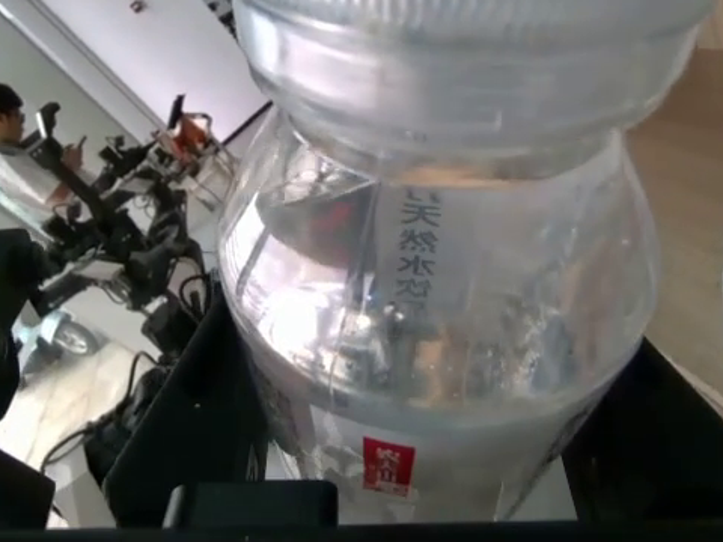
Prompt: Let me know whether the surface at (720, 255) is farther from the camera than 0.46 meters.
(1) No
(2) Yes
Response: 2

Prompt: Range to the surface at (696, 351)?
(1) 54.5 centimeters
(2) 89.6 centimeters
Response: 1

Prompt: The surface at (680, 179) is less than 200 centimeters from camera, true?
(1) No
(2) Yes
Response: 2

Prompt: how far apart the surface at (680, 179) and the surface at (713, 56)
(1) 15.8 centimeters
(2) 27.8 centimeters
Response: 2

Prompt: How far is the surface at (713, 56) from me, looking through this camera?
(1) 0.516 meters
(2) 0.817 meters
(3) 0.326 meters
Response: 2

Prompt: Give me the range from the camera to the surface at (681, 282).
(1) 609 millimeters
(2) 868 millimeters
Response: 1

